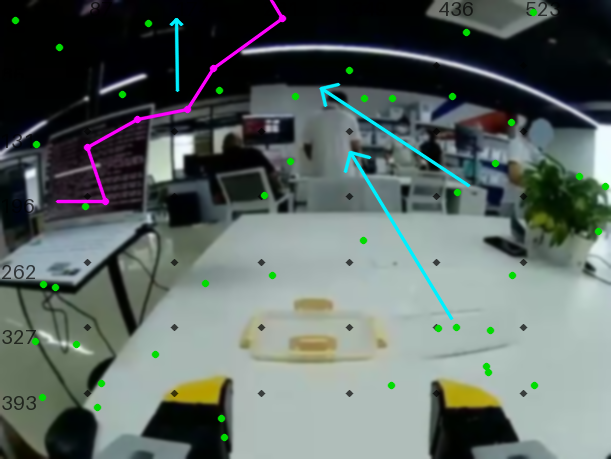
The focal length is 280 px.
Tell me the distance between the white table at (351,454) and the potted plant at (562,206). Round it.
82 cm
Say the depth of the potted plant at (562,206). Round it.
53 cm
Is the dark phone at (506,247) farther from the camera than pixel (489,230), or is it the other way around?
Pixel (489,230)
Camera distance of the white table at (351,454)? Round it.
19 cm
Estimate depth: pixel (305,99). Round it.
529 cm
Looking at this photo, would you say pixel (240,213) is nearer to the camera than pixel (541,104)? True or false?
True
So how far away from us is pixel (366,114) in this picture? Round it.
529 cm
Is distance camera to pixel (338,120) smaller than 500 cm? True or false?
True
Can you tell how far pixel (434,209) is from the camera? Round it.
317 cm
